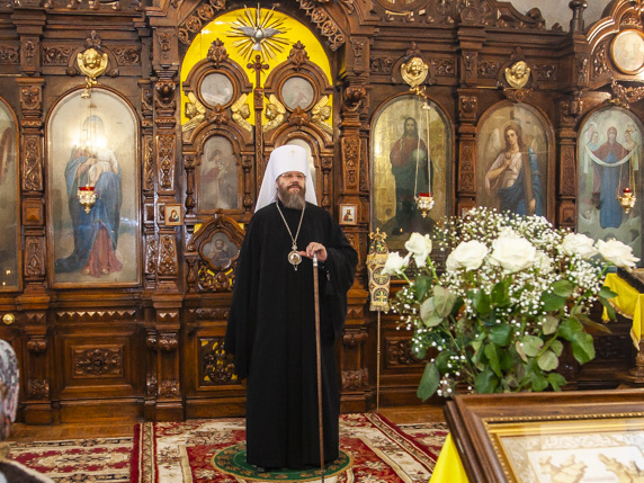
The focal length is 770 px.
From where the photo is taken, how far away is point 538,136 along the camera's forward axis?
27.0ft

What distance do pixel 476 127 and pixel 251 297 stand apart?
11.9 ft

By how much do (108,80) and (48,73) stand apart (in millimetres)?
546

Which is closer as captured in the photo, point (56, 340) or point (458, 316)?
point (458, 316)

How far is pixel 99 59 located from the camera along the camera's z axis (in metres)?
7.32

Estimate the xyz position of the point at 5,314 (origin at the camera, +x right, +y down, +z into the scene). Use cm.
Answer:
(-294, 68, 710)

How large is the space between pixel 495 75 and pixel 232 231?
3184 millimetres

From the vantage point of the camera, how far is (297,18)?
24.9 feet

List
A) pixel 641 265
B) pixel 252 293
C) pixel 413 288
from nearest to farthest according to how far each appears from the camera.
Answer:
pixel 413 288, pixel 252 293, pixel 641 265

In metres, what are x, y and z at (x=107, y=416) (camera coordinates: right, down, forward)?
(-2.03, 1.65, 7.19)

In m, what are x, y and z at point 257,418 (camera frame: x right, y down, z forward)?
(-0.45, 1.21, 5.24)

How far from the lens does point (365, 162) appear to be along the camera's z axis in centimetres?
758

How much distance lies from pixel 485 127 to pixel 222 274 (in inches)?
123

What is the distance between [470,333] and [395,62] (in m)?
5.84

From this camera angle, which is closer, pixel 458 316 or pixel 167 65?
pixel 458 316

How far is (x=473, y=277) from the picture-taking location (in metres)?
2.39

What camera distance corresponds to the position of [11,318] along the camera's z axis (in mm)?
7083

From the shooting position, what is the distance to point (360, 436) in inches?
252

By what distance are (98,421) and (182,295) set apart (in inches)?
56.5

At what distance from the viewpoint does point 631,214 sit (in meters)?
8.52

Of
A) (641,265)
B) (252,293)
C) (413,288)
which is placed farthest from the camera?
(641,265)

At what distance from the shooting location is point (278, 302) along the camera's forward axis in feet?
17.6

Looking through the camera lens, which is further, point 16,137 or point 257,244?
point 16,137
